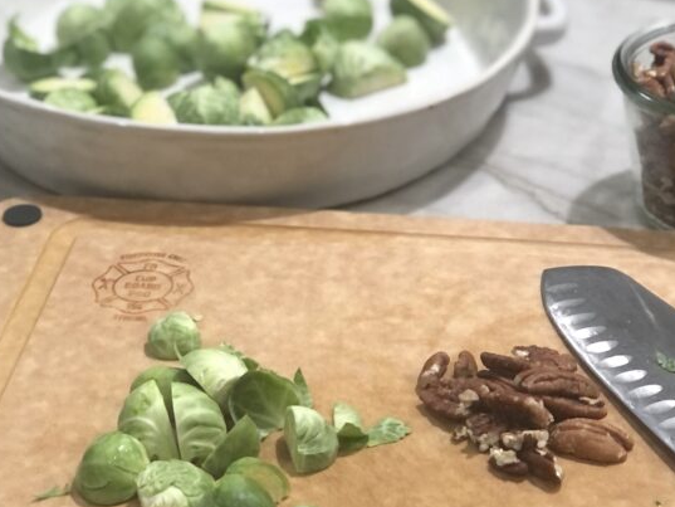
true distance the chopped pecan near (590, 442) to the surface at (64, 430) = 192 millimeters.
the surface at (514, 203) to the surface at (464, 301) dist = 109 millimeters.
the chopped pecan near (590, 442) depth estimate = 775 millimeters.
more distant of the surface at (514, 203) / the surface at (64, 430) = The surface at (514, 203).
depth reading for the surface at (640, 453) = 782 millimeters.
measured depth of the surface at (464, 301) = 857 millimeters.
